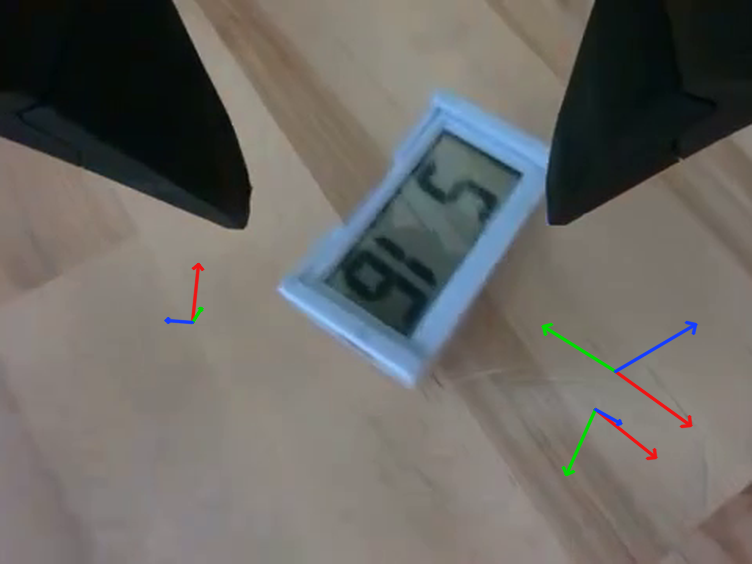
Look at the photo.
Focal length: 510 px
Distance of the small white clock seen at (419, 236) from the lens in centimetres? 11.8 centimetres
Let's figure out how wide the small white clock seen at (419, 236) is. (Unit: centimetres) 3.4 centimetres
